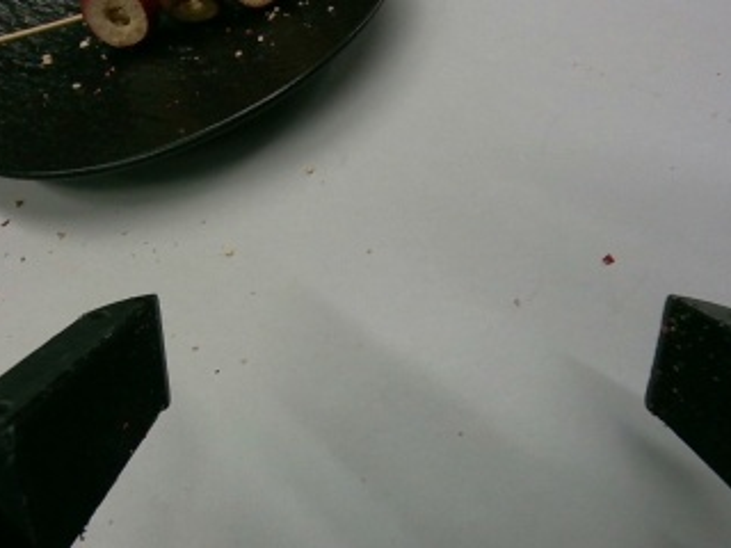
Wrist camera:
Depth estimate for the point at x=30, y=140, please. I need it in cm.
18.3cm
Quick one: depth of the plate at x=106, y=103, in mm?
198mm
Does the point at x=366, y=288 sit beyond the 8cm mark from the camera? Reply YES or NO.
YES
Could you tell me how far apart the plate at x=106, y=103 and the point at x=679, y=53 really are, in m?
0.212m
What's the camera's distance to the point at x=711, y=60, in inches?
6.3in
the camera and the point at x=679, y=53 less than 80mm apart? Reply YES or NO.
NO
